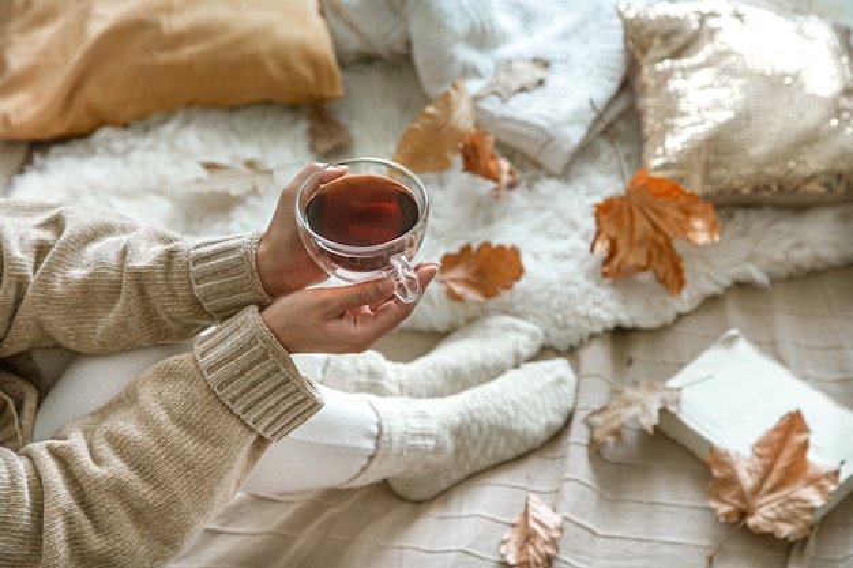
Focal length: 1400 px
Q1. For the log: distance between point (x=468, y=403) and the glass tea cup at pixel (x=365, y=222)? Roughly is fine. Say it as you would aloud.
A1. Thirty-one centimetres

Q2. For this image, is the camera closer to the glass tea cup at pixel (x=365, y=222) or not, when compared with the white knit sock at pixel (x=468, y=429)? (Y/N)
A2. Y

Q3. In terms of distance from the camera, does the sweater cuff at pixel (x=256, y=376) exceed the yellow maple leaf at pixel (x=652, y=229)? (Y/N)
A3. N

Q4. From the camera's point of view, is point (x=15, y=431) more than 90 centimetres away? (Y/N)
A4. Y

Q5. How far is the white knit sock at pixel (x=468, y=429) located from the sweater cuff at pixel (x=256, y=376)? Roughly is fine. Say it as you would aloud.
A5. Twenty-nine centimetres

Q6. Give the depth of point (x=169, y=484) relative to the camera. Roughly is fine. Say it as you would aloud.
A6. One hundred six centimetres

